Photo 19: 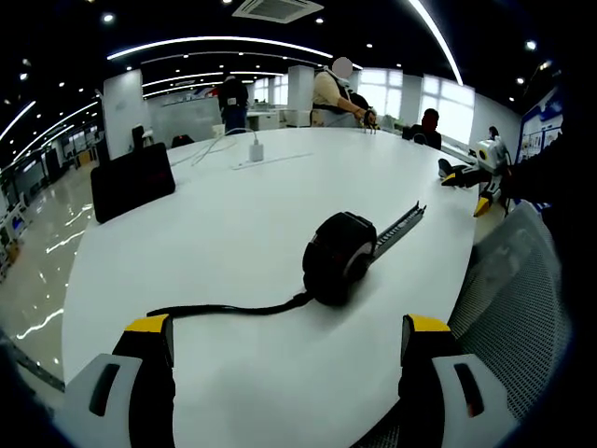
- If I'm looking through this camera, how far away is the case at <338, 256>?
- 0.166 meters
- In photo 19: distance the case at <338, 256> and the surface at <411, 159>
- 0.894 meters
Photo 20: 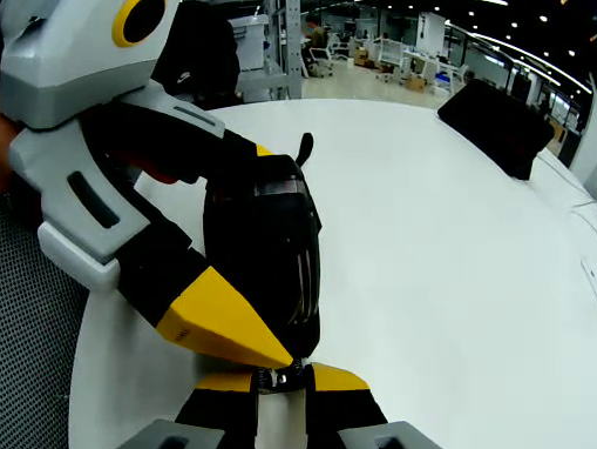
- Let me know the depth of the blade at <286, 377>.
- 0.108 meters
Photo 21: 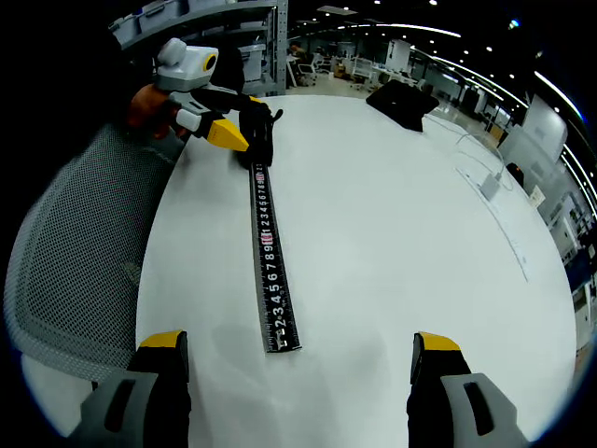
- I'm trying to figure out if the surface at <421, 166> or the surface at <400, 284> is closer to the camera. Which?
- The surface at <400, 284>
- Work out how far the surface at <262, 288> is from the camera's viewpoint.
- 0.150 meters
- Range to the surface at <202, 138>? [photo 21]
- 0.319 meters
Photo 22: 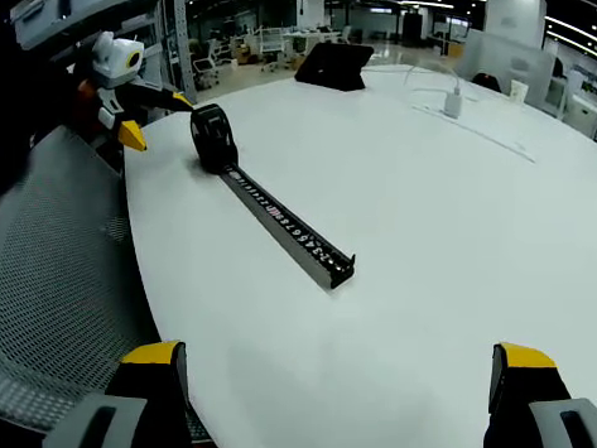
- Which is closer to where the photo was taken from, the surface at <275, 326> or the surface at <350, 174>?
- The surface at <275, 326>
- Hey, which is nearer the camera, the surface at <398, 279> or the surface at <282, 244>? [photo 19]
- The surface at <398, 279>
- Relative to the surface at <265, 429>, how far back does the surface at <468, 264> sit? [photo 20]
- 0.073 meters
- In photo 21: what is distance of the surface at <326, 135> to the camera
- 0.309 meters
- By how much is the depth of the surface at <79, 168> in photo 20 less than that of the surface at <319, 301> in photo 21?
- 0.097 meters
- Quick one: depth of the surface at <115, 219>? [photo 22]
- 0.322 meters
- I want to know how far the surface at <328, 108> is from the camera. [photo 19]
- 1.402 meters
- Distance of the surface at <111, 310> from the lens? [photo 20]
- 0.141 meters
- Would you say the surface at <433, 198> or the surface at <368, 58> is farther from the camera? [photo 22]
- The surface at <368, 58>
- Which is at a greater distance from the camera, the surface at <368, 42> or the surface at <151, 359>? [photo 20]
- The surface at <368, 42>
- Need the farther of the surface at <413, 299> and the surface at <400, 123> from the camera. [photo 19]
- The surface at <400, 123>
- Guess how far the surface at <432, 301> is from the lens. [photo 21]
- 0.155 meters
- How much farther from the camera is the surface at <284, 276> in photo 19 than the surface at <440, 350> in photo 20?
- 0.111 meters
